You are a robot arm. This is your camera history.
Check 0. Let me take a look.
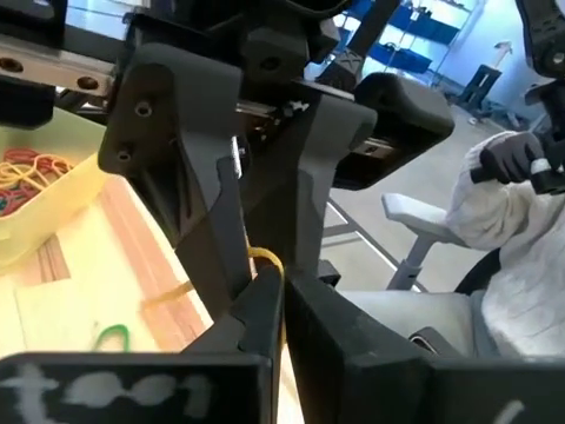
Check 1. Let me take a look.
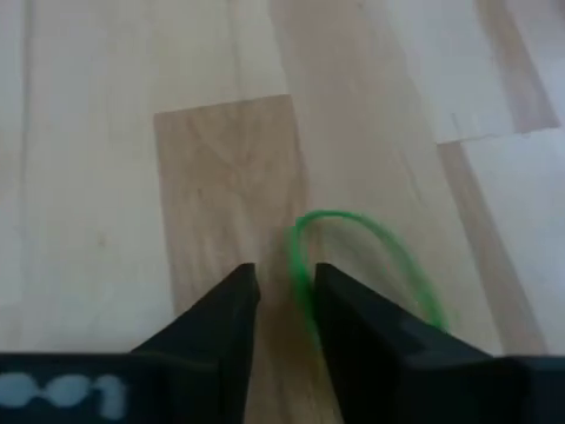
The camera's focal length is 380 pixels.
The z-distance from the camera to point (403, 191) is 11.2 cm.
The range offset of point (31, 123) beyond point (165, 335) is 4.5 cm.
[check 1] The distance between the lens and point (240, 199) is 10.8 cm.
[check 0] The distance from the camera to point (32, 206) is 27.8 cm.
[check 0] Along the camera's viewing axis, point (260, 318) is 7.2 cm out.
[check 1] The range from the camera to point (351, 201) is 11.0 cm.
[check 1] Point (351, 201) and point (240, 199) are 3.1 cm apart.
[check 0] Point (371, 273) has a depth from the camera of 178.8 cm.
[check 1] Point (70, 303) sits 9.7 cm from the camera.
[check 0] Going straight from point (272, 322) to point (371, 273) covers 178.4 cm.
